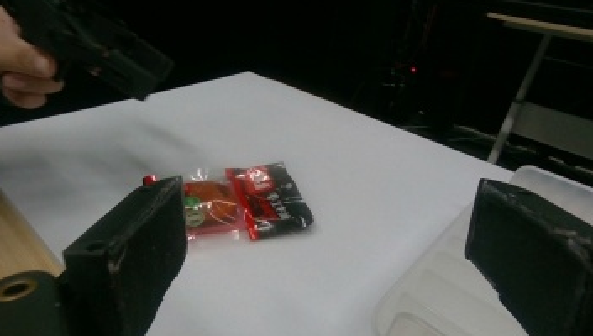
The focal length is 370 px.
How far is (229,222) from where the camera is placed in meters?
0.35

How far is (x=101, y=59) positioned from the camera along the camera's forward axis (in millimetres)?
274

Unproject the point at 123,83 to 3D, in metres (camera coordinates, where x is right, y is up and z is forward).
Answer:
(-0.138, 0.068, 0.290)

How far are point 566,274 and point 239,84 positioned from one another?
69.3cm

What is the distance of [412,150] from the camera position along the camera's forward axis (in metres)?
0.55

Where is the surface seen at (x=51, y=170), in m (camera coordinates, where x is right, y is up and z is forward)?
(-0.281, -0.003, 0.411)

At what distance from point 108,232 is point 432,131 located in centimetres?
222.6

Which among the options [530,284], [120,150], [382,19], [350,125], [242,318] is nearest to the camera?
[530,284]

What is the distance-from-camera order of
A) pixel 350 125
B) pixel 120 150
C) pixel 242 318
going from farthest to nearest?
pixel 350 125 > pixel 120 150 > pixel 242 318

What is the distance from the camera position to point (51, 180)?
0.40m

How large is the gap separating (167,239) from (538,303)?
81 millimetres

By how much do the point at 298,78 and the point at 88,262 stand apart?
1884mm

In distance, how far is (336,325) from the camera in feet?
0.90

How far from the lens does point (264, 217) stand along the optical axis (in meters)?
0.35

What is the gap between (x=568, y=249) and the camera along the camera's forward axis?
65mm

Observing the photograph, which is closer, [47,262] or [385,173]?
[47,262]

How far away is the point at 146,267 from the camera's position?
0.07m

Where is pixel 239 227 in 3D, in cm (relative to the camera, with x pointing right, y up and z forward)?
(-5.5, -5.8, 34.9)

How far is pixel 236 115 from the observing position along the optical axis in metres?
0.59

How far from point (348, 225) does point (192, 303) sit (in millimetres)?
173

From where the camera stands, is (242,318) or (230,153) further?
(230,153)

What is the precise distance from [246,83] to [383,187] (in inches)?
15.49
